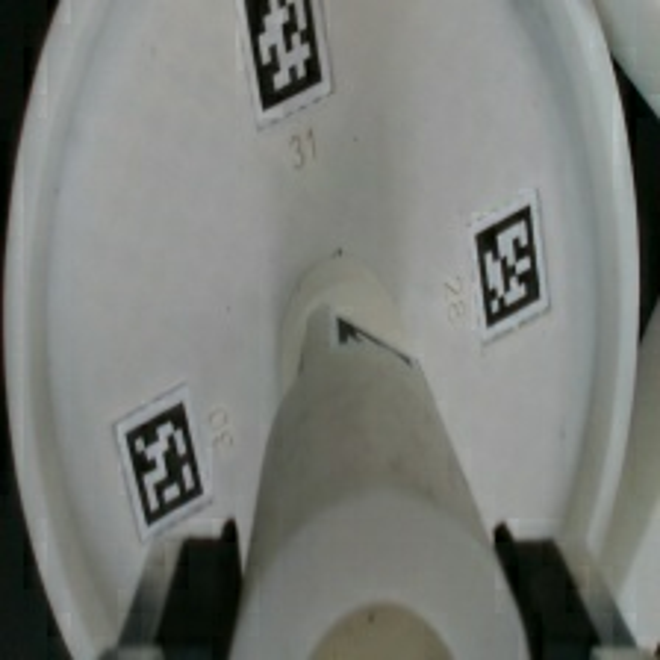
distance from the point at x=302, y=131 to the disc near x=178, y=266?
About 4.7 cm apart.

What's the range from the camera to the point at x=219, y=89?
The point at x=219, y=89 sits about 14.4 cm away.

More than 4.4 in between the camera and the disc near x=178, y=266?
Yes

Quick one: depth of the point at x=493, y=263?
About 16.2 cm.

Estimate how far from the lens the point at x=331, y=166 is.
15.1 cm, roughly.

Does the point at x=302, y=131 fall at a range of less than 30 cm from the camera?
Yes

